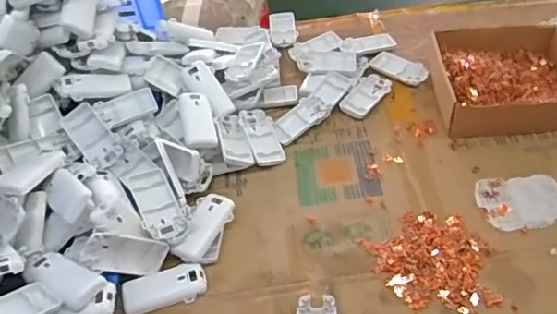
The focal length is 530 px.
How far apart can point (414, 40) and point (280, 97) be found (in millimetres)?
253

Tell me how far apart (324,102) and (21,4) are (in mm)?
424

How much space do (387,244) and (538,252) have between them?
0.598ft

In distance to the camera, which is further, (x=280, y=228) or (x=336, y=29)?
(x=336, y=29)

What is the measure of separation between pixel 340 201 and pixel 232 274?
6.55 inches

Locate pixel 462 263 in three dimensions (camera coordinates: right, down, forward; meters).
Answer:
(0.219, 0.127, 0.612)

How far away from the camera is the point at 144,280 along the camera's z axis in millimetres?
642

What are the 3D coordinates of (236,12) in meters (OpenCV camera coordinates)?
(-0.103, -0.364, 1.346)

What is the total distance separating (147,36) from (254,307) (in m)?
0.464

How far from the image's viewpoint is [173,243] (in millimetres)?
647

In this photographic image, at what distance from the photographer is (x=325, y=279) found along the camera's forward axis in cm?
62.7

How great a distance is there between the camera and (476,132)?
2.447 feet

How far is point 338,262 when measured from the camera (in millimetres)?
643

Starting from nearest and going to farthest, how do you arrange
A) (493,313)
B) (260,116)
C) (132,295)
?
1. (493,313)
2. (132,295)
3. (260,116)

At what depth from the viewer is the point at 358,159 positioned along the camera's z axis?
735 millimetres

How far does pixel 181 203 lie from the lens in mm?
687

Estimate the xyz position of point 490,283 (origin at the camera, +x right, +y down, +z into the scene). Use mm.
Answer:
(248, 147, 597)

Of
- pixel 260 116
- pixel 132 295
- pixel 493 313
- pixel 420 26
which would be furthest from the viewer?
pixel 420 26

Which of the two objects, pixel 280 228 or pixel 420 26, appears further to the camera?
pixel 420 26

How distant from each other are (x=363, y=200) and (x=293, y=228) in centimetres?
9.9

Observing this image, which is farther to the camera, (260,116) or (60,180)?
(260,116)

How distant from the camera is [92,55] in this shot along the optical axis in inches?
30.07

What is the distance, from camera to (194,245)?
2.134 ft
